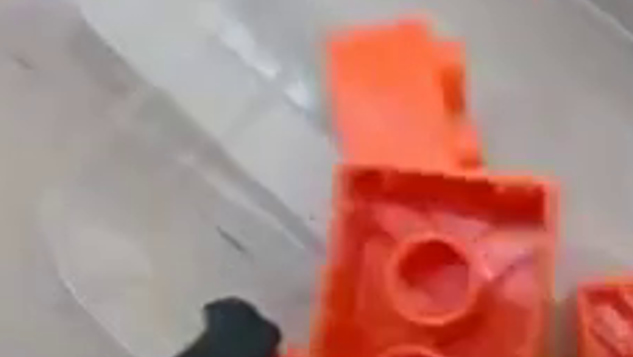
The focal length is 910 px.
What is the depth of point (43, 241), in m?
0.20
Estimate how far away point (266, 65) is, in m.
0.20
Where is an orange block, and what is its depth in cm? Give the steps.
Pixel: (400, 118)
Edge pixels: (331, 114), (463, 88)
Apparent size = √((463 - 331)² + (114 - 88)²) = 135 px
Real size ≈ 2.5 cm
Depth = focal length · real size / apparent size = 910 · 2.5 / 135 = 16.9 cm
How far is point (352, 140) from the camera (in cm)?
16.1
